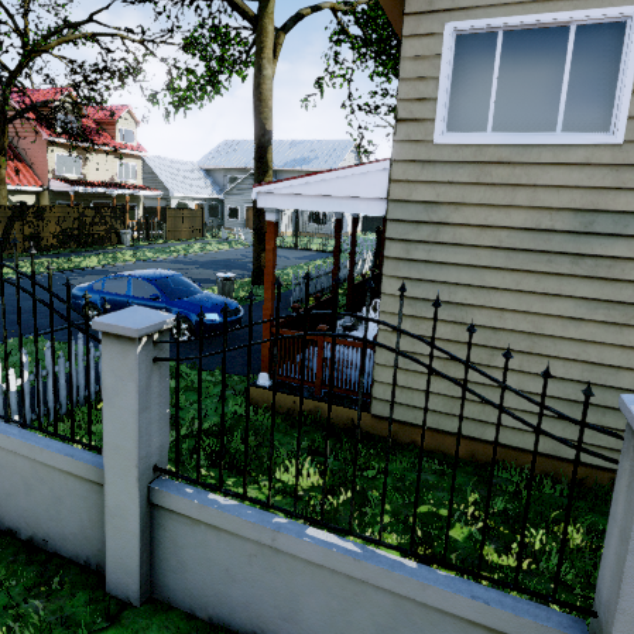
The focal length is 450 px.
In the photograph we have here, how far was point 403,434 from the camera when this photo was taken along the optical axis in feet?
21.3

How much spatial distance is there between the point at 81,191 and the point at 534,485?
28947 mm

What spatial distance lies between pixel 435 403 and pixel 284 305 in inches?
361

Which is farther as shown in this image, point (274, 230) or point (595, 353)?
point (274, 230)

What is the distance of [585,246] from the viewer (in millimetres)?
5162

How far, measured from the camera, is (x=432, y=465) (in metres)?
6.04

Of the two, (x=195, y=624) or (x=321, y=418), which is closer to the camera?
(x=195, y=624)

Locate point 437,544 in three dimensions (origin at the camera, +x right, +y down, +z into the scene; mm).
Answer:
(1180, 2216, 4711)

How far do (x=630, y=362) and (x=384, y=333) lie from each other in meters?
2.83

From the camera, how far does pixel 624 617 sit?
2.43m

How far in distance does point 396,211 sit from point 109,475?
4339 millimetres

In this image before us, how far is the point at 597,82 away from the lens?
15.7 feet

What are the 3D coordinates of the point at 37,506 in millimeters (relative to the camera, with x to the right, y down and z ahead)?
(-2558, 1702, 4251)

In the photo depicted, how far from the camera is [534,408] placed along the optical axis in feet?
18.9

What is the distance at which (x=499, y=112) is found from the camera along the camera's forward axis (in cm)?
520

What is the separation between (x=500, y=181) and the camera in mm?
5312

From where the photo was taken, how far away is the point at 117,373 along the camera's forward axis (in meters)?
3.38

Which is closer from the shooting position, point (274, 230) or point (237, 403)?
point (274, 230)

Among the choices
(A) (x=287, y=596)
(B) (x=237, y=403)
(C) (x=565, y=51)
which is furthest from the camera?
(B) (x=237, y=403)

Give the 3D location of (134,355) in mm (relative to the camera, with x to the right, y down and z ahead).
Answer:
(-1321, 259, 3281)

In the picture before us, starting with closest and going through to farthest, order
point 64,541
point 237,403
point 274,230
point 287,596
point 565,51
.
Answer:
point 287,596 < point 64,541 < point 565,51 < point 274,230 < point 237,403

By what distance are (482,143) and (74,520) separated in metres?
5.76

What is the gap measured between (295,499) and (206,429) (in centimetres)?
346
